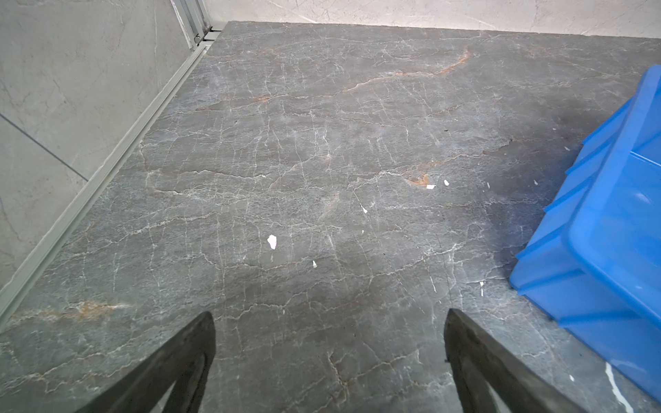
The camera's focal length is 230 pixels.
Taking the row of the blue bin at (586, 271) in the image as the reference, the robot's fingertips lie below it.
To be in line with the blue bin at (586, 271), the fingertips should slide 109 millimeters to the right.
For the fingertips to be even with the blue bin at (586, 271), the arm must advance 11 millimeters.
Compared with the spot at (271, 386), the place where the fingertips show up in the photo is higher.
